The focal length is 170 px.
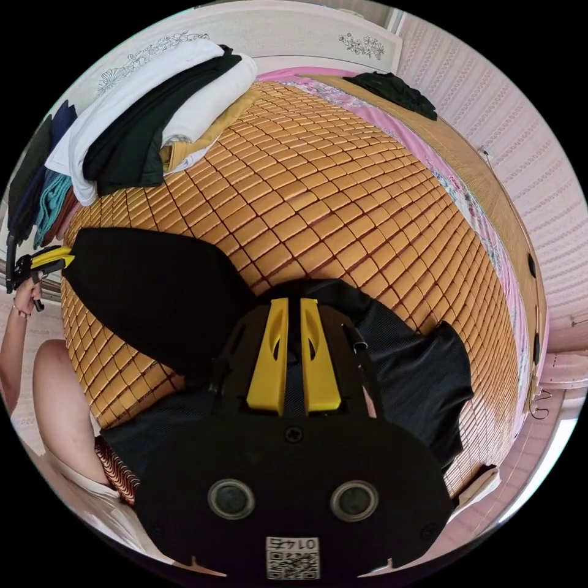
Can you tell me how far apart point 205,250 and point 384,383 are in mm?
288

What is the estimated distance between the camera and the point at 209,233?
206 millimetres

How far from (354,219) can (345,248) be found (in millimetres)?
53

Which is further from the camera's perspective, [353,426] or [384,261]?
[384,261]

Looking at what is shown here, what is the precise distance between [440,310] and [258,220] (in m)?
0.32

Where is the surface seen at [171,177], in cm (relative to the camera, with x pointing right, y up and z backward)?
(-22.9, 22.5, -21.8)

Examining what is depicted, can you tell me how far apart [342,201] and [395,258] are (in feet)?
0.38

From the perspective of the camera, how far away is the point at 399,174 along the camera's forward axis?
0.26 m

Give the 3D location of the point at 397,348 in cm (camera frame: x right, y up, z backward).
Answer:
(13.1, -6.4, -19.1)

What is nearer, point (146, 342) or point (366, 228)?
point (146, 342)

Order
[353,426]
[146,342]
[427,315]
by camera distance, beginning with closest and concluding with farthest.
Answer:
[353,426] < [146,342] < [427,315]

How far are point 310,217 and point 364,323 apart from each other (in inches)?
6.15

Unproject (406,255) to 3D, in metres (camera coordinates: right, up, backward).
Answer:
(0.174, 0.067, -0.229)

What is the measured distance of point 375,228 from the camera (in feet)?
0.75

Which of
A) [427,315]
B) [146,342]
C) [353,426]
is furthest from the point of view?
[427,315]

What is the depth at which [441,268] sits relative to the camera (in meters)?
0.23

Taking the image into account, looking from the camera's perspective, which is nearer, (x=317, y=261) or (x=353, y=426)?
(x=353, y=426)

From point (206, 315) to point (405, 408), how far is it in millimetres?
301

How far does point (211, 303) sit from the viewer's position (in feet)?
0.62

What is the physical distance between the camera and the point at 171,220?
20.5cm

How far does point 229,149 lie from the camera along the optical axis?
0.23 meters

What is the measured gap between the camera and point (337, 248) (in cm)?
21.6

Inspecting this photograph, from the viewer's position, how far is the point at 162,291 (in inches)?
7.26
